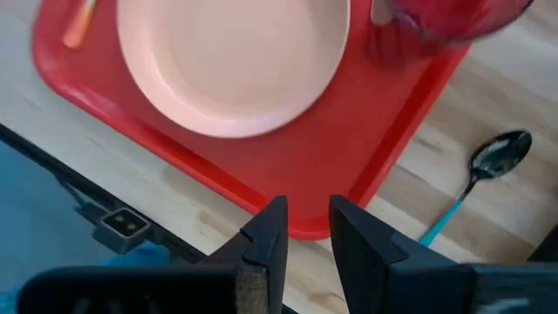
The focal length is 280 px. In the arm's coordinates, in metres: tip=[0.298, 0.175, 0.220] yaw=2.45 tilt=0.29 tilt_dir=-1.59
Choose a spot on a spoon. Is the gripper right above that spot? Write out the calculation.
Spoon: pixel (497, 157)
Spot straight below the gripper: (329, 146)
Gap right in the picture ≈ 0.185 m
Gap up in the picture ≈ -0.008 m
Picture right, in the arm's axes = (cos(yaw), sin(yaw)) = (cos(2.45), sin(2.45)) = (-0.770, 0.638)
Picture up, in the arm's axes = (-sin(yaw), cos(yaw)) = (-0.638, -0.770)
Move = gap right × picture right + gap up × picture up = 0.185 × (-0.770, 0.638) + (-0.008) × (-0.638, -0.770) = (-0.137, 0.124) m
Target = tip + move = (0.298, 0.175) + (-0.137, 0.124) = (0.161, 0.299) m
Distance to move = √((-0.137)² + 0.124²) = 0.185 m
Lined up (within 0.02 m)? 0.185 ≥ 0.02, so no
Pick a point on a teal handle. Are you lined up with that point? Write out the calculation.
Teal handle: pixel (437, 230)
Spot straight below the gripper: (329, 146)
Gap right in the picture ≈ 0.129 m
Gap up in the picture ≈ -0.098 m
Picture right, in the arm's axes = (cos(yaw), sin(yaw)) = (cos(2.45), sin(2.45)) = (-0.770, 0.638)
Picture up, in the arm's axes = (-sin(yaw), cos(yaw)) = (-0.638, -0.770)
Move = gap right × picture right + gap up × picture up = 0.129 × (-0.770, 0.638) + (-0.098) × (-0.638, -0.770) = (-0.037, 0.158) m
Target = tip + move = (0.298, 0.175) + (-0.037, 0.158) = (0.261, 0.333) m
Distance to move = √((-0.037)² + 0.158²) = 0.162 m
Lined up (within 0.02 m)? 0.162 ≥ 0.02, so no
